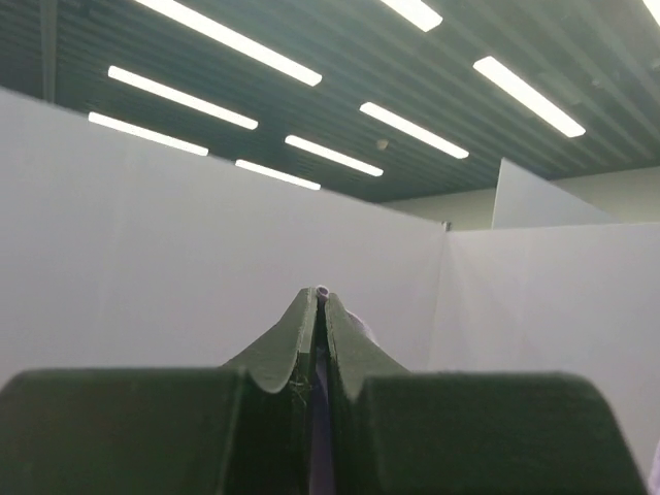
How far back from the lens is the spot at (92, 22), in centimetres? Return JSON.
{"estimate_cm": 254.8}
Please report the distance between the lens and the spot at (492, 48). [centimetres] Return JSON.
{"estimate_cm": 223.2}
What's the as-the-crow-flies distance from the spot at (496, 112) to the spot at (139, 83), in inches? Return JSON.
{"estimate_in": 105.8}
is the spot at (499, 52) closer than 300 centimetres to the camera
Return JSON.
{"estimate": true}
